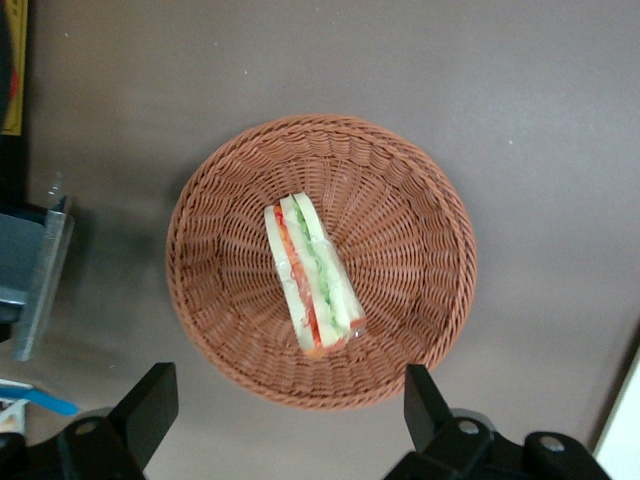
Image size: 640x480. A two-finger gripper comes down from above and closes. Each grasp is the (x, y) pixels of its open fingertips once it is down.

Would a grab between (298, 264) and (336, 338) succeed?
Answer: No

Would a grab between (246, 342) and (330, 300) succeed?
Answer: No

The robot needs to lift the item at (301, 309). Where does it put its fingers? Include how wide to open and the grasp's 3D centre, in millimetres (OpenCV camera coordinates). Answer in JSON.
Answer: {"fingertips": [[280, 317], [357, 285]], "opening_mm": 72, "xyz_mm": [-4, 47, 322]}

